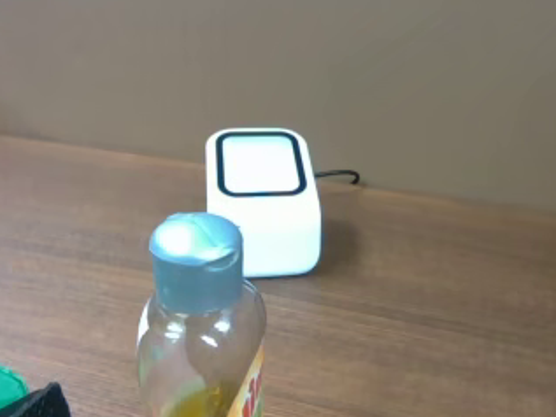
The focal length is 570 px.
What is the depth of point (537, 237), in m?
0.56
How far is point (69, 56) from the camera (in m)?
0.66
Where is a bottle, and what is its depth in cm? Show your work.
Position in the image: (202, 314)
Edge pixels: (139, 372), (260, 369)
Apparent size = √((260 - 139)² + (372 - 369)²) = 121 px
Physical size ≈ 4.3 cm
Depth = focal length × physical size / apparent size = 570 × 4.3 / 121 = 20.3 cm
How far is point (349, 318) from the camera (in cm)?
42.3
